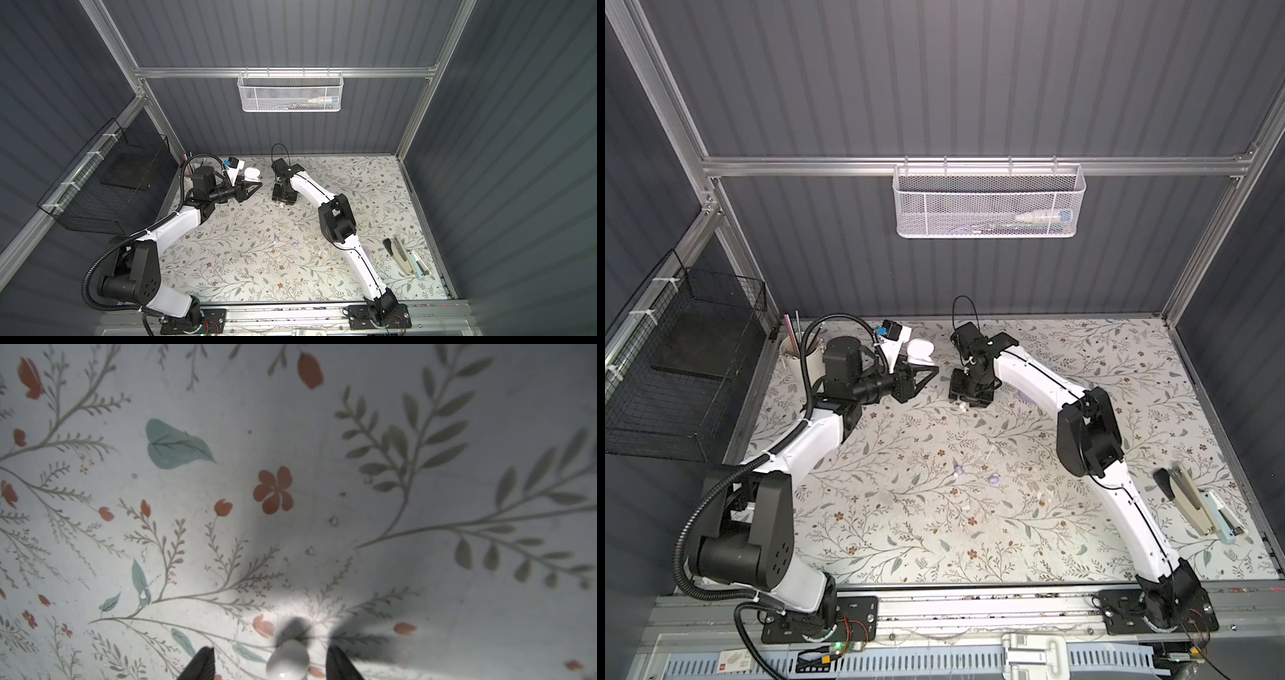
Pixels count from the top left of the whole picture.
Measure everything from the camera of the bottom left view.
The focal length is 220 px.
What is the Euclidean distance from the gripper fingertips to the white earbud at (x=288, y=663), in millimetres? 7 millimetres.
